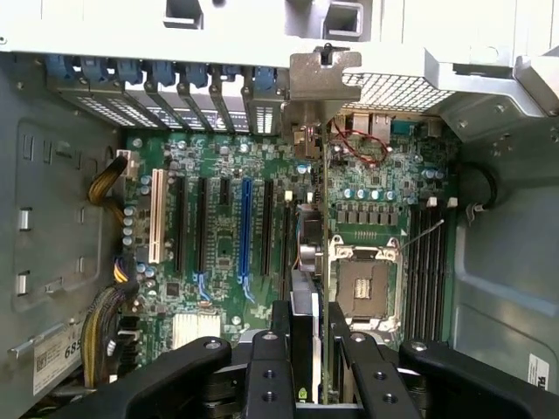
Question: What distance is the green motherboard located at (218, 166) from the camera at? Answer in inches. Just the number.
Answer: 12.8

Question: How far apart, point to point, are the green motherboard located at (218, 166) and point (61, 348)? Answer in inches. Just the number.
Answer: 7.6

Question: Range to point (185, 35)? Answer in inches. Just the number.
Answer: 6.8

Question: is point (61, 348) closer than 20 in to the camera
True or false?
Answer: true

